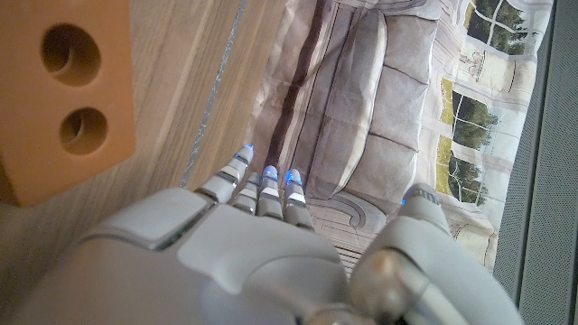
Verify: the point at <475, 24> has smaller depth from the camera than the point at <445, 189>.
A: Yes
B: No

B

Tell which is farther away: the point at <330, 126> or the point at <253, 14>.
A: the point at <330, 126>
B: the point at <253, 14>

A

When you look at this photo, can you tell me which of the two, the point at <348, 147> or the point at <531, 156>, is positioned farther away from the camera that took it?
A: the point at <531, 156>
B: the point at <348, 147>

A

